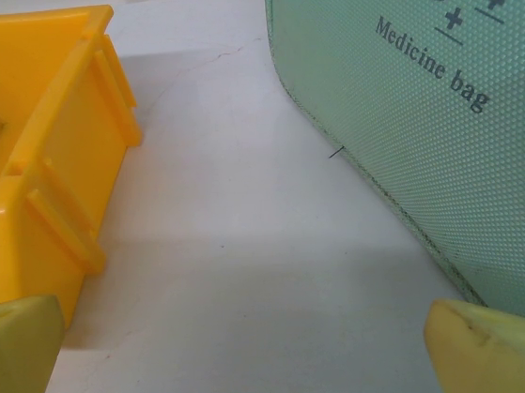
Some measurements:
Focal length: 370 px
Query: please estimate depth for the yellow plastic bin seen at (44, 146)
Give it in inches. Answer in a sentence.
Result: Looking through the camera, the yellow plastic bin seen at (44, 146) is about 5.6 inches away.
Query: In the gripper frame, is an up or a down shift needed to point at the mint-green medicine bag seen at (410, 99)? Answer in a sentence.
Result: In gripper coordinates, pointing straight at the mint-green medicine bag seen at (410, 99) requires the gripper to move up.
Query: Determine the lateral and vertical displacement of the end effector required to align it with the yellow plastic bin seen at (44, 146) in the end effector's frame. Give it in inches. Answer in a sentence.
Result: The sideways and vertical offset from the gripper's axis to the yellow plastic bin seen at (44, 146) is 3.0 inches left and 0.8 inches up.
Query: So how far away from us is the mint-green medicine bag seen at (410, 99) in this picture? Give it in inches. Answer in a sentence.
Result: The picture puts the mint-green medicine bag seen at (410, 99) at a depth of 5.4 inches.
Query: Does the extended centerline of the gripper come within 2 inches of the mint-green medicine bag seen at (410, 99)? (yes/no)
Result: no
